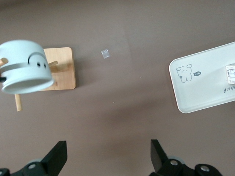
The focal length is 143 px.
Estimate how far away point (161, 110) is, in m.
0.57
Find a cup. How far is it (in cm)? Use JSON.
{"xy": [26, 65], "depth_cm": 26.5}
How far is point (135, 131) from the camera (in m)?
0.58
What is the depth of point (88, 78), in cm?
55.2
